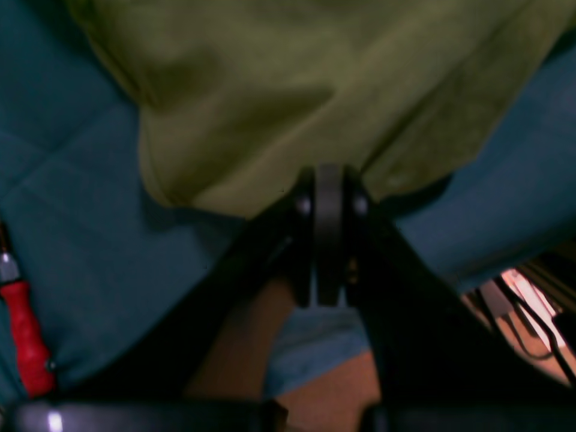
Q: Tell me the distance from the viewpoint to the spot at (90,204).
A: about 224 millimetres
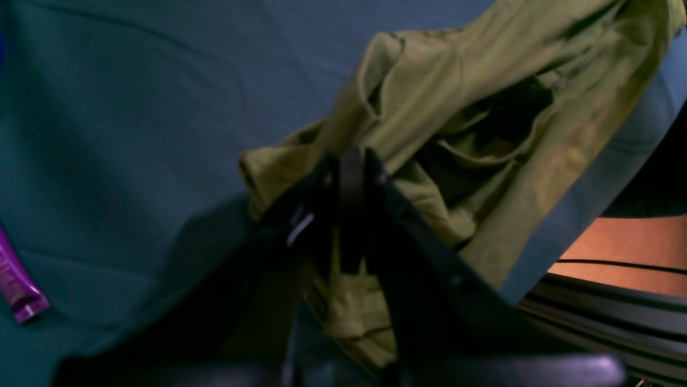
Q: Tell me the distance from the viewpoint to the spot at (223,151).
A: about 188 millimetres
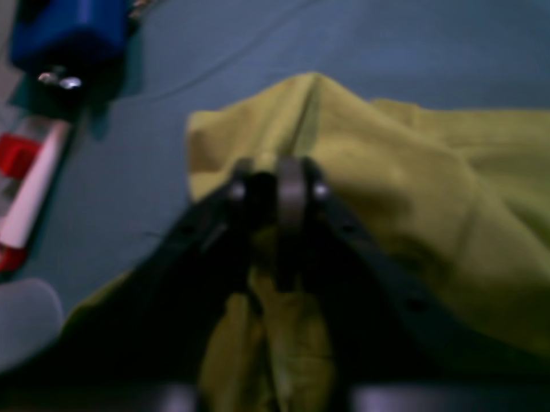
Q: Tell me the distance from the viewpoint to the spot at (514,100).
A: about 153 millimetres
